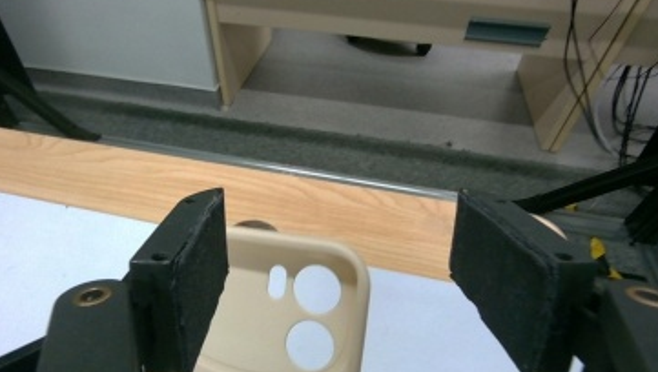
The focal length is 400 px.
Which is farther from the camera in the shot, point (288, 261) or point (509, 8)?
point (509, 8)

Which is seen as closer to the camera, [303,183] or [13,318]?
[13,318]

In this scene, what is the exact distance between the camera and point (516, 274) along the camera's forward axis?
7.8 centimetres

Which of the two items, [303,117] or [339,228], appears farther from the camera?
[303,117]

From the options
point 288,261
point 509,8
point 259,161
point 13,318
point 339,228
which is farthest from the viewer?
point 259,161

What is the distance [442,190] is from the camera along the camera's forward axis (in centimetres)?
124.5

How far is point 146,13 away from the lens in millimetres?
1268

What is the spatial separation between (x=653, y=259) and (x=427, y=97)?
34.92 inches

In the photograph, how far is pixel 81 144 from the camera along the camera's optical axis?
390 millimetres

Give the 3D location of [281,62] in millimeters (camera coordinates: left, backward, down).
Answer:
(215, -1772, -552)

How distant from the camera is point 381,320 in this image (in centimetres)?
25.0

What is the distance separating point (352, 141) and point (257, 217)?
3.577 ft

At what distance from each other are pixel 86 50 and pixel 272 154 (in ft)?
2.66

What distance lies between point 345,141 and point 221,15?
22.90 inches

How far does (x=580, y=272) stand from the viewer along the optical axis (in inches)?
2.69

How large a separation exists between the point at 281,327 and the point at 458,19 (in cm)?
118.6

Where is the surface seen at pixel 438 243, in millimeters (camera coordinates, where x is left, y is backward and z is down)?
(-86, -317, 45)

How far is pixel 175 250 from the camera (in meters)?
0.07

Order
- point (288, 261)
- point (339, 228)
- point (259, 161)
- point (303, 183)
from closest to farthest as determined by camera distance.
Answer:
point (288, 261) → point (339, 228) → point (303, 183) → point (259, 161)

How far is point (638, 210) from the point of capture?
1.13 meters

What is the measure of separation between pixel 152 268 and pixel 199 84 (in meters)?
1.50

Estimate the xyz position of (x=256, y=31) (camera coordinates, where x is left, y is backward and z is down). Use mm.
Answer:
(309, -1656, -649)

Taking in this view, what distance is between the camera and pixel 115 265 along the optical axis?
267mm
